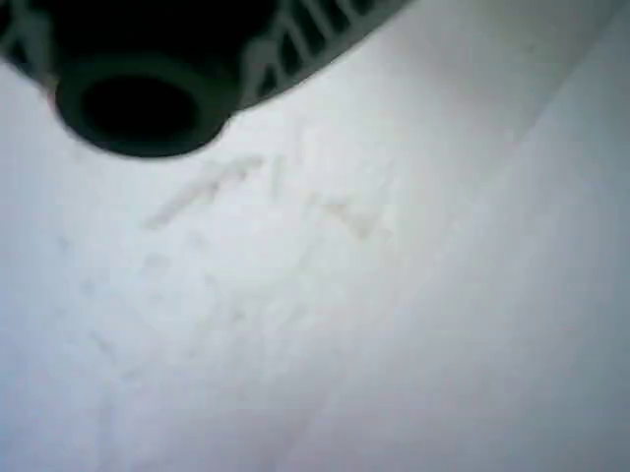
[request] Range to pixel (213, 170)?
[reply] ~214 mm
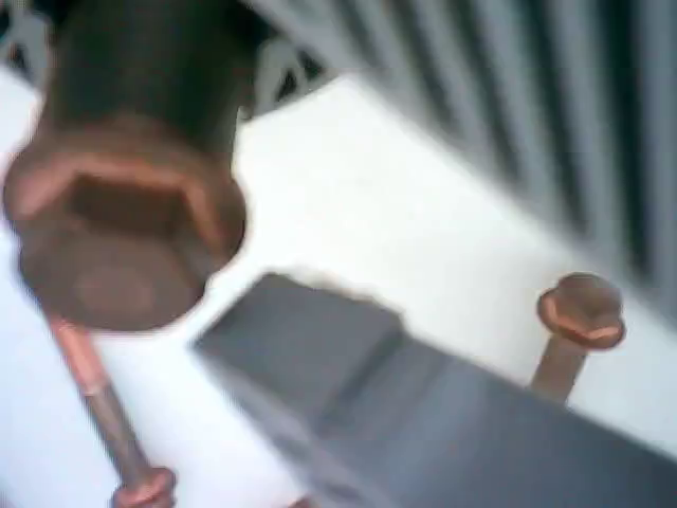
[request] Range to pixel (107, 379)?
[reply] ~204 mm
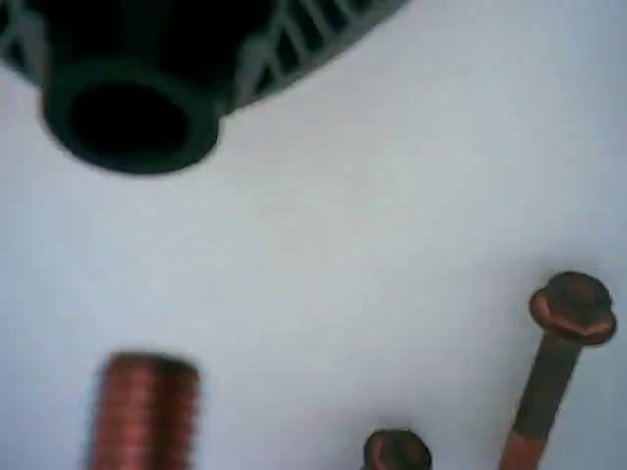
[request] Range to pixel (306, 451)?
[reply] ~198 mm
